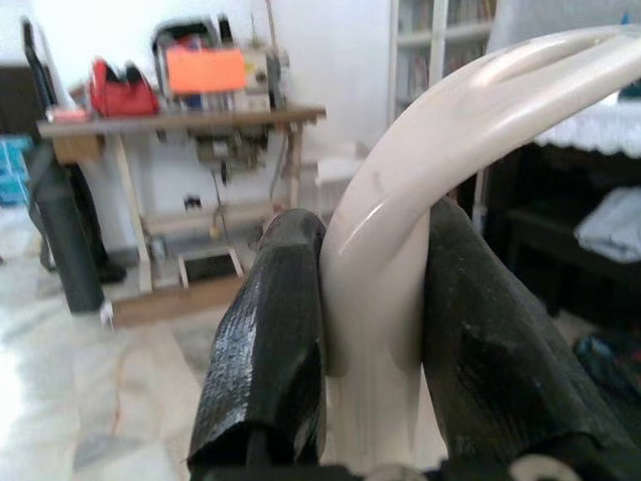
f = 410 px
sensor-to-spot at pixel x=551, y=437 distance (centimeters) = 7.0
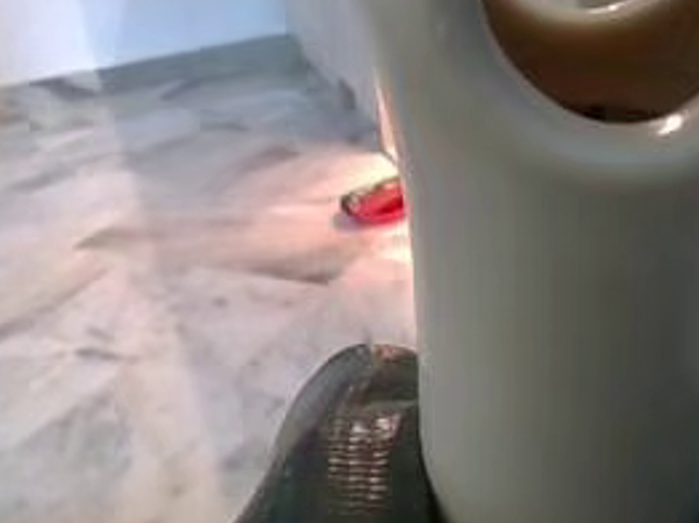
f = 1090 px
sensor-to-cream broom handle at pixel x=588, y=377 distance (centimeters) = 6.0
